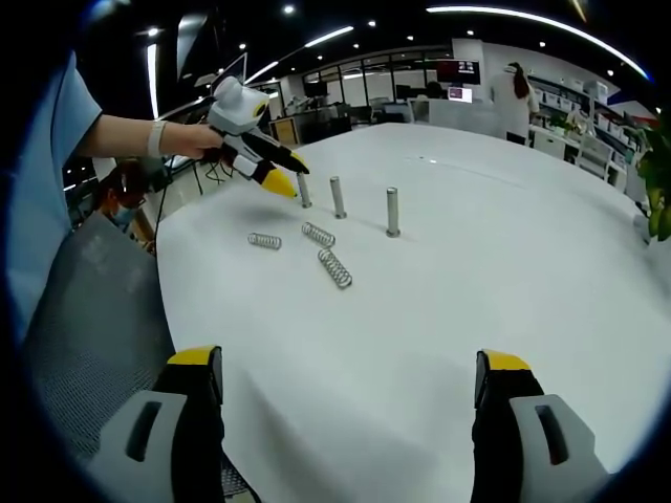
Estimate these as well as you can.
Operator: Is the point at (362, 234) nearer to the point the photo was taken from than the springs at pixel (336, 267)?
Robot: Nope
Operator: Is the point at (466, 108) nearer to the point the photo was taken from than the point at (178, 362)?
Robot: Nope
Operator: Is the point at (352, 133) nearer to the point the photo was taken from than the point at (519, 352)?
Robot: Nope
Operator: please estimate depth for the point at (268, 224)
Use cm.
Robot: 32.4
